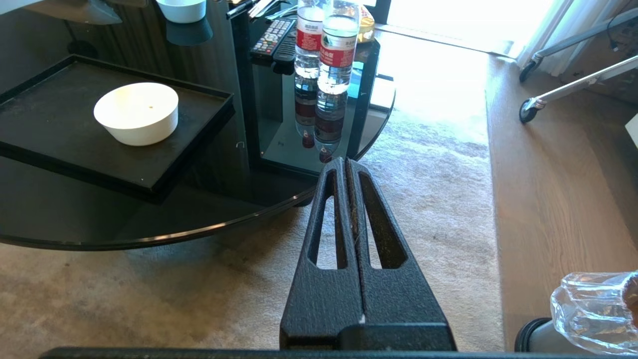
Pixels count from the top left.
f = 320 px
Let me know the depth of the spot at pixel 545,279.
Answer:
around 0.899 m
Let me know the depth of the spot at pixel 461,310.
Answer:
around 0.814 m
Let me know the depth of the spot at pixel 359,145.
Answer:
around 0.552 m
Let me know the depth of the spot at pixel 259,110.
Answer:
around 0.589 m
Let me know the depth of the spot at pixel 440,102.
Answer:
around 1.446 m
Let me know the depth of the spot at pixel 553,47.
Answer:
around 1.474 m
